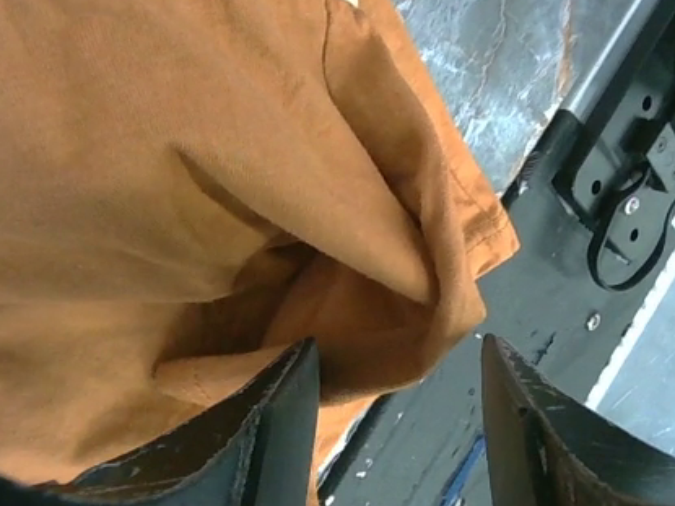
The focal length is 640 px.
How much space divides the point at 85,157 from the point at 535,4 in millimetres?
170

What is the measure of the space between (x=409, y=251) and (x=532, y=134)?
126mm

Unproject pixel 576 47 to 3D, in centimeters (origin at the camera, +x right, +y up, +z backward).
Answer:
(8.8, 7.6, -22.8)

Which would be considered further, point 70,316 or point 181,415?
point 181,415

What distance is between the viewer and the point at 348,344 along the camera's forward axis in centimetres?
14.8

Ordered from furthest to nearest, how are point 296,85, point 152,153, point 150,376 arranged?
point 150,376
point 296,85
point 152,153

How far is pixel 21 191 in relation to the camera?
10.0cm

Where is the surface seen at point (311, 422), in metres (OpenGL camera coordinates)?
(-0.005, -0.036, -0.137)

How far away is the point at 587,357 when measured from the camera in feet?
0.932

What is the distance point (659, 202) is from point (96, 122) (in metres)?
0.236

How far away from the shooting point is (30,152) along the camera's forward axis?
97 millimetres

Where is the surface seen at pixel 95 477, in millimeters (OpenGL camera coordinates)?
(-28, -26, -75)

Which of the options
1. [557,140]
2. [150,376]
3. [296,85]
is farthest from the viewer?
[557,140]

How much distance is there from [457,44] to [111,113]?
13.4cm

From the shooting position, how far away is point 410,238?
5.05 inches

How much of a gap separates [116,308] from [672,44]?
22.4 centimetres

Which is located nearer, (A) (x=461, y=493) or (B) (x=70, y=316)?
(B) (x=70, y=316)

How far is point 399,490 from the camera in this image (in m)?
0.248

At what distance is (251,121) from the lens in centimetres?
10.5

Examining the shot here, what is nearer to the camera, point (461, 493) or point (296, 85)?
point (296, 85)

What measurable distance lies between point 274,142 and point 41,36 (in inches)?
1.41

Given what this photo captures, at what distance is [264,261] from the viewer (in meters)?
0.153

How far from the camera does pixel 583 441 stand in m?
0.083
